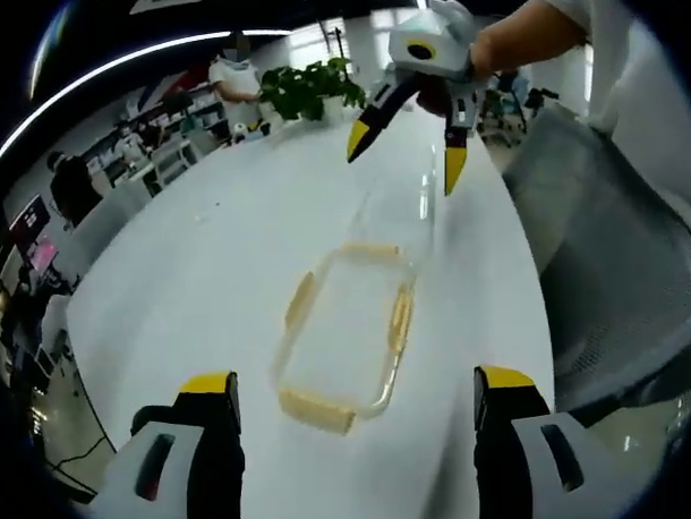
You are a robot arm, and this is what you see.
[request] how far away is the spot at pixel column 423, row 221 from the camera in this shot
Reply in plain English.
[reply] I'd estimate 31.9 centimetres.
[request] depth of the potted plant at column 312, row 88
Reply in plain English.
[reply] 65.9 centimetres, roughly.
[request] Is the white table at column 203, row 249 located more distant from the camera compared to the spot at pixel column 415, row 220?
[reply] Yes.
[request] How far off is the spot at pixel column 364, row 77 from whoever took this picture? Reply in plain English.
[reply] Around 423.6 centimetres.
